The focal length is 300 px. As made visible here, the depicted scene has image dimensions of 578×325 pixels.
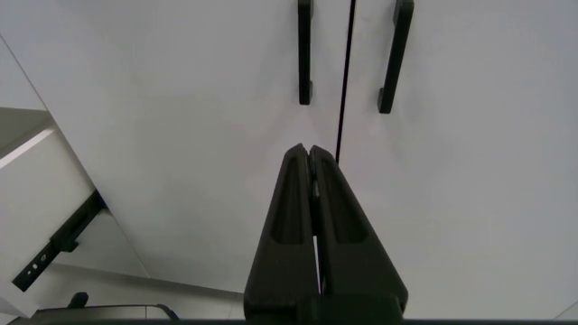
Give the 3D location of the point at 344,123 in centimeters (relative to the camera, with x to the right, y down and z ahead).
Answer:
(6.6, -4.5, 33.3)

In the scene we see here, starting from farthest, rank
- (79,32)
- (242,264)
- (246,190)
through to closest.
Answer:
(242,264), (246,190), (79,32)

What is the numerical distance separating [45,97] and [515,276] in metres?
0.723

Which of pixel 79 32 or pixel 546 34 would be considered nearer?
pixel 546 34

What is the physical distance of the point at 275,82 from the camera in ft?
1.034

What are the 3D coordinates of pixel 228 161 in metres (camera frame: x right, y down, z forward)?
(-0.078, -0.003, 0.399)

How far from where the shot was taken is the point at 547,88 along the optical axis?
0.274 metres

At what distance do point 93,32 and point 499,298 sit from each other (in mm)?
700

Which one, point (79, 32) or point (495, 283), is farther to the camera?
point (495, 283)

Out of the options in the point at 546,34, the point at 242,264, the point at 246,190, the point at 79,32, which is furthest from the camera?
the point at 242,264

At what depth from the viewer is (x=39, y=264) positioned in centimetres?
43.0

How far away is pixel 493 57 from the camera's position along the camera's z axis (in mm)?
264

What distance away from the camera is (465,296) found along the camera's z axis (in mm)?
506

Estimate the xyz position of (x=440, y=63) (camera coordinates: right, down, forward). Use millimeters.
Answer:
(146, -94, 275)

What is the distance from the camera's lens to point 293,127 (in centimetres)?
34.7

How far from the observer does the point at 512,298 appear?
0.485 metres

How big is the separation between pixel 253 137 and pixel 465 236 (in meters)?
0.330

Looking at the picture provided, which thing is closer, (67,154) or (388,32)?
(388,32)

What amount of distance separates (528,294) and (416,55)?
1.511ft

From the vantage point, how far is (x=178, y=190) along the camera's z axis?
45.5 cm

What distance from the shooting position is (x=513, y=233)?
0.396 meters

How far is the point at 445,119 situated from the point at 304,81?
0.157m

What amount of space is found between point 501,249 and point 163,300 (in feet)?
2.220
